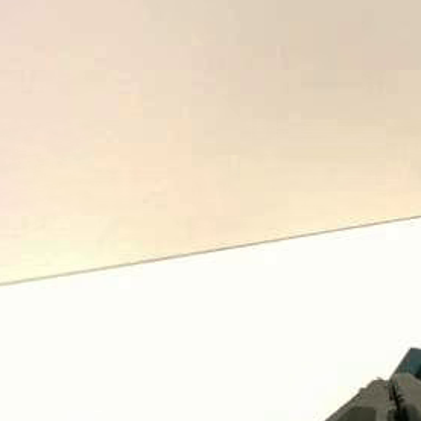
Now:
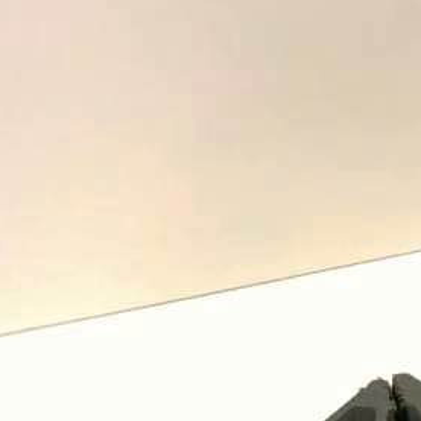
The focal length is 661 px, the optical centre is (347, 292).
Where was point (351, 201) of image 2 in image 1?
[347, 165]
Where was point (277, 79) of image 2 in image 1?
[276, 35]
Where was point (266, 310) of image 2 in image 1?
[258, 272]
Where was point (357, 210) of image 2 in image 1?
[352, 174]
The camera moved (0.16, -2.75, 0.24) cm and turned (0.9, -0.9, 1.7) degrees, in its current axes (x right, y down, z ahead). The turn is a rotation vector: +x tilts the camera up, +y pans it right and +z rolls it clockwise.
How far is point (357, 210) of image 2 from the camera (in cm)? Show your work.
Match in image 1: (352, 174)
Lens distortion: small
Corrected for the turn = (352, 174) rotated by (-0.9, 0.9, -1.7) degrees = (359, 184)
Shift in y = 184 - 210 = -26 px
Pixels from centre = 184 - 292 = -108 px
Depth = (focal length * move down - pixels from centre * move ahead) / shift = (661 * (-2.75) - (-108) * 0.24) / (-26) = (-1817.75 - (-25.92)) / (-26) = -1791.83 / (-26) = 68.9 cm
